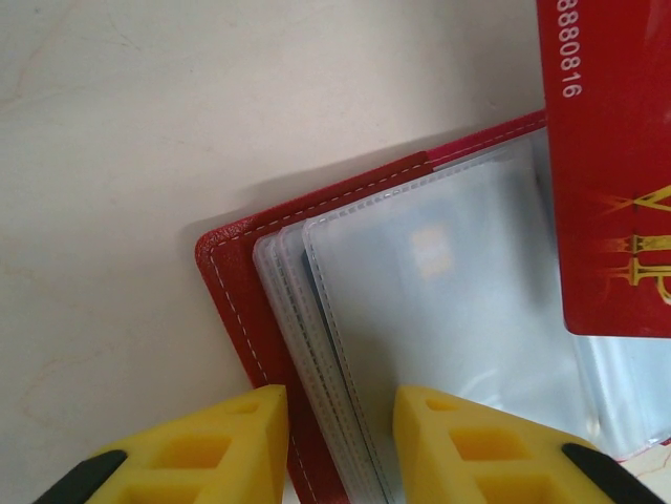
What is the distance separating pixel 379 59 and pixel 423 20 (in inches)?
0.57

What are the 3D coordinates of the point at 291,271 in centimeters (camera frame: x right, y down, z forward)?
(-0.9, 0.4, 8.3)

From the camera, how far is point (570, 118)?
0.075m

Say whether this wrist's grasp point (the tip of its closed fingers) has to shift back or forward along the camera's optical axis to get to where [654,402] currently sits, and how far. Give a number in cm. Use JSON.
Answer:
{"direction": "forward", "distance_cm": 2.2}

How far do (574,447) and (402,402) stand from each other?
32 millimetres

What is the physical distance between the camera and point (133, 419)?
0.091 meters

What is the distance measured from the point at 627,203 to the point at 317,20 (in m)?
0.073

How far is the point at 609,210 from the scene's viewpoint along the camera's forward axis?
0.251 feet

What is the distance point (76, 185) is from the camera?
8.4 cm

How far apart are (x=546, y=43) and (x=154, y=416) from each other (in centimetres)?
10.9

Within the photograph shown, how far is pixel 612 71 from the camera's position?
68 mm

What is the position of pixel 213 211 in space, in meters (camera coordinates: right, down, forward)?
(-0.027, -0.009, 0.091)

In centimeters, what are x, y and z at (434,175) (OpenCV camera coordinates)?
(2.2, -1.7, 9.1)

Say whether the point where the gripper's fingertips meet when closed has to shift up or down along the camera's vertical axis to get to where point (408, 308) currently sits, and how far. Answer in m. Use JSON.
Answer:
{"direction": "up", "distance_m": 0.022}

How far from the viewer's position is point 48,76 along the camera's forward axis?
81 mm

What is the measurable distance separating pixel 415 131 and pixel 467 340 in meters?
0.051

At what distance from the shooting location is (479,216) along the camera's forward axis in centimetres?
9.3

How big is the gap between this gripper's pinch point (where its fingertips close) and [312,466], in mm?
17

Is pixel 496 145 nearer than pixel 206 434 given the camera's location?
No

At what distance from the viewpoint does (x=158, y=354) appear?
0.299ft

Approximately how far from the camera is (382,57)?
3.75 inches

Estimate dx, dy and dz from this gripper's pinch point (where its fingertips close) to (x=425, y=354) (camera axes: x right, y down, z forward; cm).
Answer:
(1.9, -1.2, 0.0)

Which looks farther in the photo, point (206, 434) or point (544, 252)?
point (544, 252)

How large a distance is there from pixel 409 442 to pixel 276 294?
0.128 ft
